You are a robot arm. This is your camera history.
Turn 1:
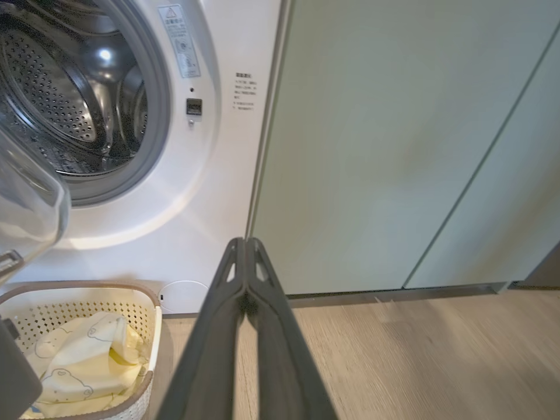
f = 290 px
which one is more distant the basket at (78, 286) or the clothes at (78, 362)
The basket.
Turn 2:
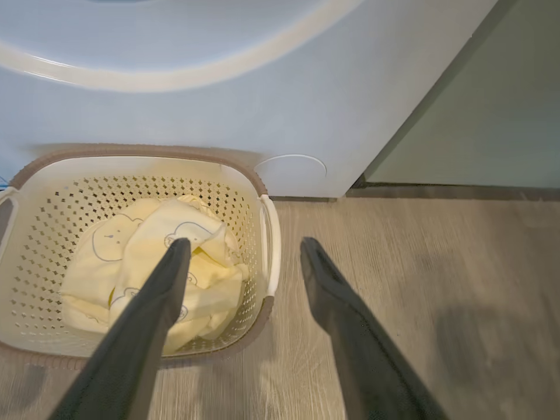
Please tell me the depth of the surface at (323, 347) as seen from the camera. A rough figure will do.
0.42 m.
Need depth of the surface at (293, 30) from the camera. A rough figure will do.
0.24 m.
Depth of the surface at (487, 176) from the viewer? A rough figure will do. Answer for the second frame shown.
0.48 m.
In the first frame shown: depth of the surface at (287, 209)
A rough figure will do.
0.51 m.
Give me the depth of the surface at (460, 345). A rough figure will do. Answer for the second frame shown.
0.46 m.
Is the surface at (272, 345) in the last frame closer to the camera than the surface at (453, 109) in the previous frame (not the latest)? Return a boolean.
True
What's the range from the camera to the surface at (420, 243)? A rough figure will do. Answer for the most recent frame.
0.53 m.
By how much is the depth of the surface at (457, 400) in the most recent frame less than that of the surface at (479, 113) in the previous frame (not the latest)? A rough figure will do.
0.08 m.
